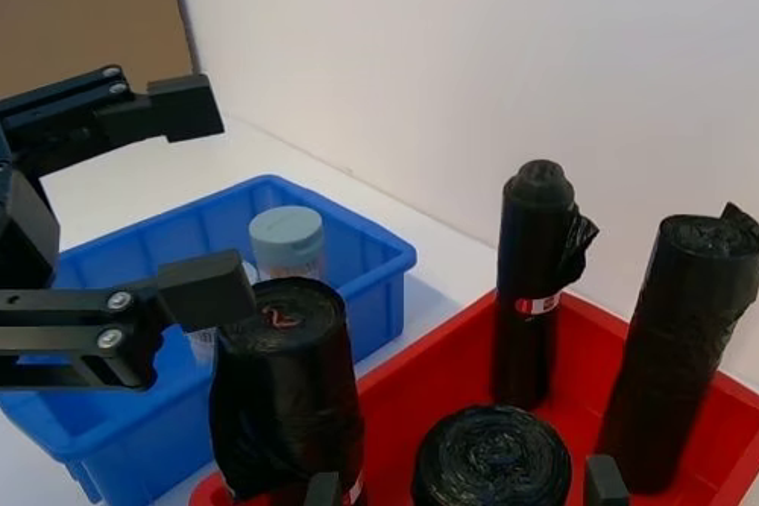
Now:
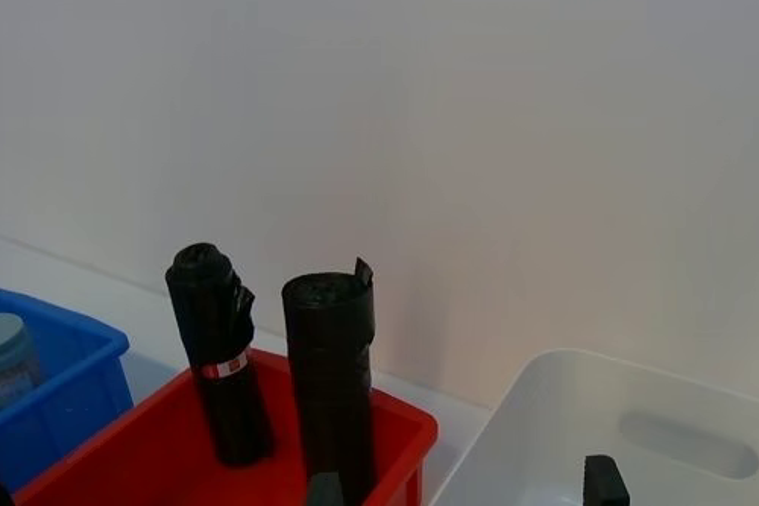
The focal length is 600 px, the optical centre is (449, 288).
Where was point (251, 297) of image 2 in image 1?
[594, 231]
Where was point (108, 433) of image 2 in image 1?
[412, 352]
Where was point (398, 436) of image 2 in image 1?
[724, 421]
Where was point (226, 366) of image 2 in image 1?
[542, 303]
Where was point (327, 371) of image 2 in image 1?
[689, 334]
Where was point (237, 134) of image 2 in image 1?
[559, 44]
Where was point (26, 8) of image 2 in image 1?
out of view
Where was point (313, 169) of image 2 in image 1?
[647, 93]
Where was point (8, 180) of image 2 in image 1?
[287, 77]
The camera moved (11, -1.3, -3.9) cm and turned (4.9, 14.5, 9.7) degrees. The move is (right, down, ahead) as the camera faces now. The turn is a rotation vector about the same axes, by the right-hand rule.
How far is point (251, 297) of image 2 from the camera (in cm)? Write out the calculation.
Same point in image 1: (594, 231)
Lens distortion: small
Corrected for the turn = (594, 231) rotated by (-4.9, -14.5, -9.7) degrees = (433, 273)
Disparity in x = 433 - 251 = 182 px
Pixels from centre = 433 - 449 = -16 px
Depth = (focal length · move right - pixels from centre · move ahead) / disparity = (600 · 11 - (-16) · (-3.9)) / 182 = (6600 - 62.4) / 182 = 6537.6 / 182 = 35.9 cm
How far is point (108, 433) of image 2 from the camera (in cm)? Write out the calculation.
Same point in image 1: (412, 352)
Lens distortion: small
Corrected for the turn = (412, 352) rotated by (-4.9, -14.5, -9.7) degrees = (270, 428)
Disparity in x = 270 - 108 = 162 px
Pixels from centre = 270 - 449 = -179 px
Depth = (focal length · move right - pixels from centre · move ahead) / disparity = (600 · 11 - (-179) · (-3.9)) / 162 = (6600 - 698.1) / 162 = 5901.9 / 162 = 36.4 cm
